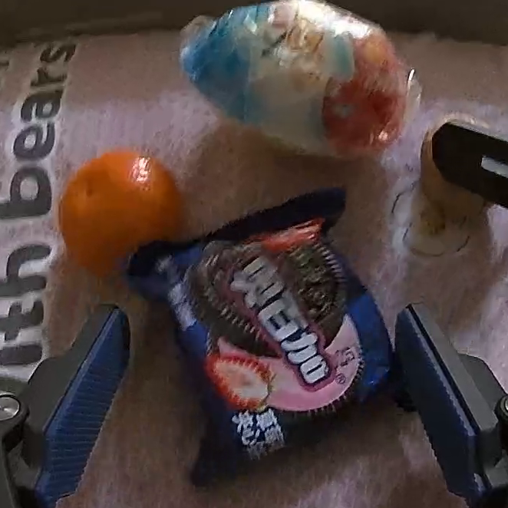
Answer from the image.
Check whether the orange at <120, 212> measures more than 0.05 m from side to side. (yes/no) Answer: No
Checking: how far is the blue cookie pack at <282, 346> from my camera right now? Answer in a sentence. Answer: In camera coordinates, the blue cookie pack at <282, 346> has a depth of 0.107 m.
